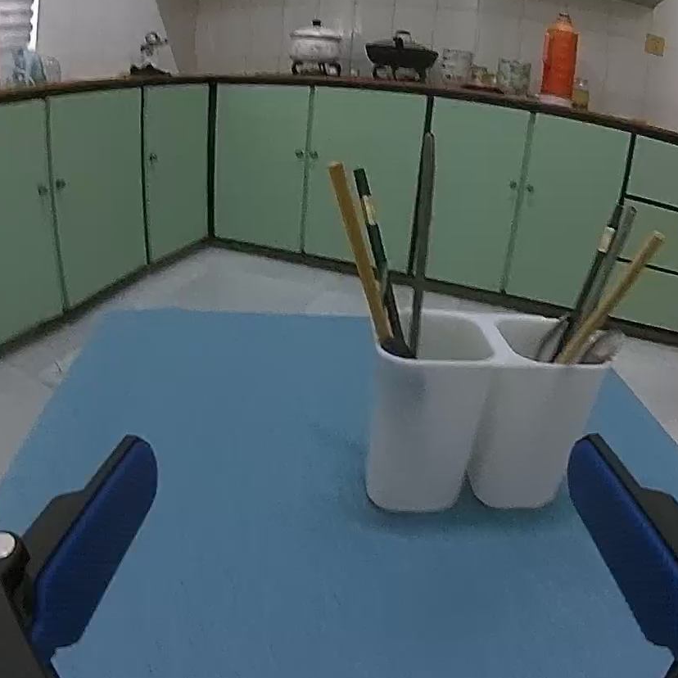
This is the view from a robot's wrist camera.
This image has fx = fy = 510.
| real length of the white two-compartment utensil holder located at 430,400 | 13.8 centimeters |
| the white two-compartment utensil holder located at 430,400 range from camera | 28.5 centimeters |
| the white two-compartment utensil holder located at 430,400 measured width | 6.5 centimeters |
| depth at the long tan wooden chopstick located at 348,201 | 25.0 centimeters |
